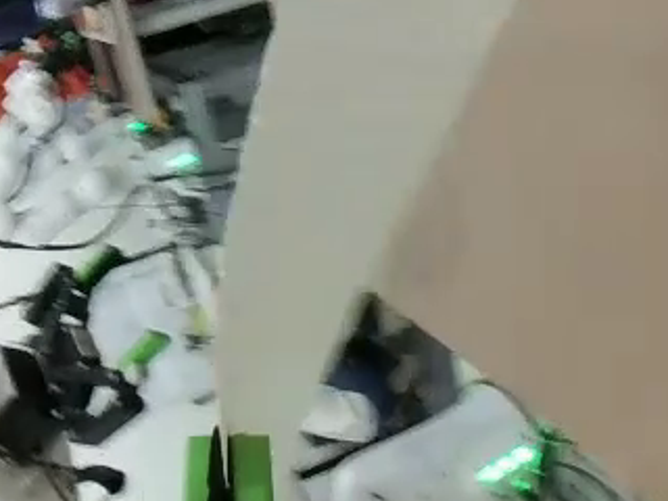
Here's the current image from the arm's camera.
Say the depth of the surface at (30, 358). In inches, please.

Maybe 22 inches.

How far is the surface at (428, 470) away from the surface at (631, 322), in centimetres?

Close to 49 centimetres.

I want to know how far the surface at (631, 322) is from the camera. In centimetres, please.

I'd say 47 centimetres.

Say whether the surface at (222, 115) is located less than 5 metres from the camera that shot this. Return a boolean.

true

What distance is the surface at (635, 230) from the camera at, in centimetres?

The camera is 44 centimetres from the surface at (635, 230).

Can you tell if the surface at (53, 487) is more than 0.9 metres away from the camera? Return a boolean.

false

